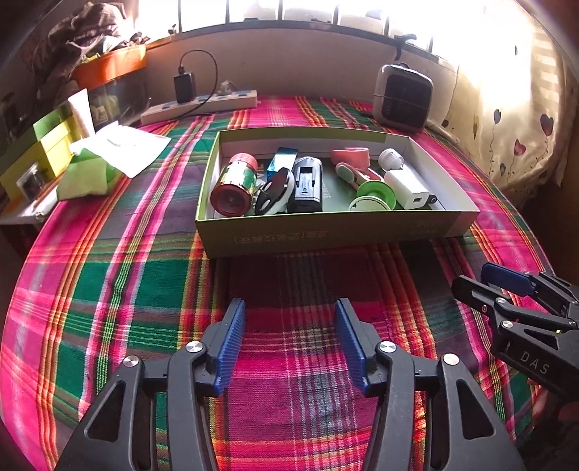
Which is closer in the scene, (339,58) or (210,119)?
(210,119)

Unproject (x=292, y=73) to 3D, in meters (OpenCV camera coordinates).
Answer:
(0.008, -0.449, 0.453)

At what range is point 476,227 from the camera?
0.191 metres

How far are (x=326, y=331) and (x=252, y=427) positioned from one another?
0.069 m

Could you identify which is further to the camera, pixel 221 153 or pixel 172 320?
pixel 221 153

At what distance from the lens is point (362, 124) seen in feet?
1.186

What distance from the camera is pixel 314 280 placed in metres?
0.143

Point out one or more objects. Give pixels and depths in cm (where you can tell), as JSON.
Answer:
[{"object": "red-capped can", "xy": [233, 183], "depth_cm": 15.0}, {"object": "green spool", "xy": [369, 194]}, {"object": "black adapter", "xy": [185, 88], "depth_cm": 33.7}, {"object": "black battery pack", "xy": [307, 184], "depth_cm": 17.0}, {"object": "white power bank", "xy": [407, 186], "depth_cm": 18.3}]

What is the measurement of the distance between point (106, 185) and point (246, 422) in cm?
26.5

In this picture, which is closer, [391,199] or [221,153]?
[391,199]

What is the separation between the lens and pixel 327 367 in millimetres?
107

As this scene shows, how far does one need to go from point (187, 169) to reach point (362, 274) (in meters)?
0.209

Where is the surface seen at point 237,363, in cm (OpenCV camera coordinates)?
(-2.8, 6.3, 10.6)

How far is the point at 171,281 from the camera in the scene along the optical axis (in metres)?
0.135

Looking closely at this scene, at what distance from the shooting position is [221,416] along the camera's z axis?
3.41 inches

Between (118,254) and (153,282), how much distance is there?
0.172 feet

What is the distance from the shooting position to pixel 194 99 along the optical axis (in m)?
0.372

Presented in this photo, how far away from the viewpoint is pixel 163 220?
172 millimetres
